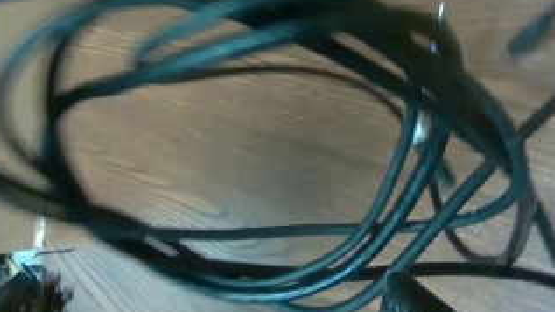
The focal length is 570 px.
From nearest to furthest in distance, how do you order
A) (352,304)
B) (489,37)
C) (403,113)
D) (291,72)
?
1. (489,37)
2. (403,113)
3. (352,304)
4. (291,72)

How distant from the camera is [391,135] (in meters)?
0.429

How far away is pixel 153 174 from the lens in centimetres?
67.6

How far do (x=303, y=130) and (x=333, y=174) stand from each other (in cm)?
4.8

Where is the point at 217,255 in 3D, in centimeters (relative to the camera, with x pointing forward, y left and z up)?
(58.8, 6.2, -9.9)

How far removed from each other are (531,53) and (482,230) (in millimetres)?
116

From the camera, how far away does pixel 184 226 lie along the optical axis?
63.2cm

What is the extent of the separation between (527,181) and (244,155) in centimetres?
26.7

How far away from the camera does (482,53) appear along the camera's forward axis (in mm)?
374

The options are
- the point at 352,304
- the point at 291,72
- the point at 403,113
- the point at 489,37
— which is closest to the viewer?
the point at 489,37

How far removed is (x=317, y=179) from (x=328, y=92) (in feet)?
0.241

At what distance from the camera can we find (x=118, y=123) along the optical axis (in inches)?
29.05

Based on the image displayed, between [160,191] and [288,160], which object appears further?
[160,191]

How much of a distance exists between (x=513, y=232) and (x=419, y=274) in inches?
3.04

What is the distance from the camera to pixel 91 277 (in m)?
0.810

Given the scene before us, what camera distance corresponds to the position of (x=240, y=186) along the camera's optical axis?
1.828ft

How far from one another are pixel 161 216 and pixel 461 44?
1.336 ft

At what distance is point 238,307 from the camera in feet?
1.861

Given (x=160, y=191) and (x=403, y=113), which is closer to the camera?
(x=403, y=113)

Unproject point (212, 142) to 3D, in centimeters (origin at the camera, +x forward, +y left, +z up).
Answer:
(58.8, 6.8, 1.4)

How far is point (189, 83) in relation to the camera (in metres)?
0.615

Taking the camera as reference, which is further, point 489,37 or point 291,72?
point 291,72

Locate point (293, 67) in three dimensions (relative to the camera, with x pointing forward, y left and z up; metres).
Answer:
(0.500, -0.013, 0.078)
